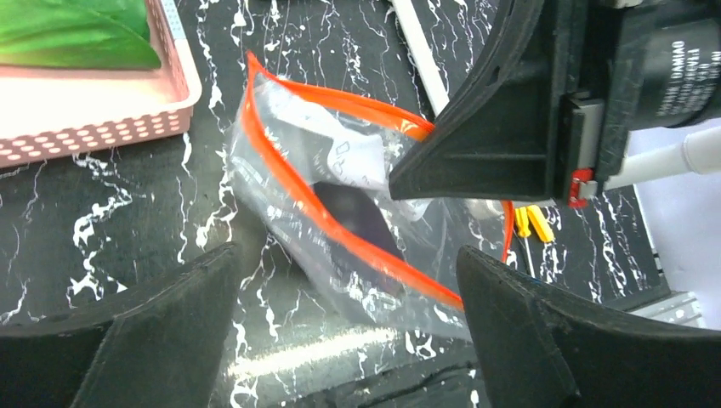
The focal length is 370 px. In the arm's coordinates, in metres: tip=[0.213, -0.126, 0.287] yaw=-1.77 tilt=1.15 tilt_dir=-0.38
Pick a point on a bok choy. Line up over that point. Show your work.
Bok choy: at (70, 34)
Where the gripper would land: (254, 278)
Gap right in the picture ≈ -0.183 m
Gap up in the picture ≈ 0.209 m
Picture right, in the arm's axes = (cos(yaw), sin(yaw)) = (cos(-1.77), sin(-1.77)) = (-0.198, -0.980)
Picture up, in the arm's axes = (-sin(yaw), cos(yaw)) = (0.980, -0.198)
Move = gap right × picture right + gap up × picture up = -0.183 × (-0.198, -0.980) + 0.209 × (0.980, -0.198) = (0.241, 0.138) m
Target = tip + move = (0.213, -0.126) + (0.241, 0.138) = (0.454, 0.012) m
Length of the move = √(0.241² + 0.138²) = 0.278 m
Lined up before moving (within 0.02 m)? 0.278 ≥ 0.02, so no
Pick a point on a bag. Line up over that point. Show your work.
Bag: at (319, 140)
Where the gripper would land: (254, 278)
Gap right in the picture ≈ -0.004 m
Gap up in the picture ≈ 0.060 m
Picture right, in the arm's axes = (cos(yaw), sin(yaw)) = (cos(-1.77), sin(-1.77)) = (-0.198, -0.980)
Picture up, in the arm's axes = (-sin(yaw), cos(yaw)) = (0.980, -0.198)
Move = gap right × picture right + gap up × picture up = -0.004 × (-0.198, -0.980) + 0.060 × (0.980, -0.198) = (0.060, -0.008) m
Target = tip + move = (0.213, -0.126) + (0.060, -0.008) = (0.273, -0.134) m
Length of the move = √(0.060² + (-0.008)²) = 0.061 m
Lined up before moving (within 0.02 m)? 0.061 ≥ 0.02, so no
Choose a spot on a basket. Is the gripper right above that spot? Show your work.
Basket: at (118, 95)
Where the gripper would land: (254, 278)
Gap right in the picture ≈ -0.153 m
Gap up in the picture ≈ 0.184 m
Picture right, in the arm's axes = (cos(yaw), sin(yaw)) = (cos(-1.77), sin(-1.77)) = (-0.198, -0.980)
Picture up, in the arm's axes = (-sin(yaw), cos(yaw)) = (0.980, -0.198)
Move = gap right × picture right + gap up × picture up = -0.153 × (-0.198, -0.980) + 0.184 × (0.980, -0.198) = (0.211, 0.114) m
Target = tip + move = (0.213, -0.126) + (0.211, 0.114) = (0.424, -0.012) m
Length of the move = √(0.211² + 0.114²) = 0.240 m
Lined up (within 0.02 m)? 0.240 ≥ 0.02, so no
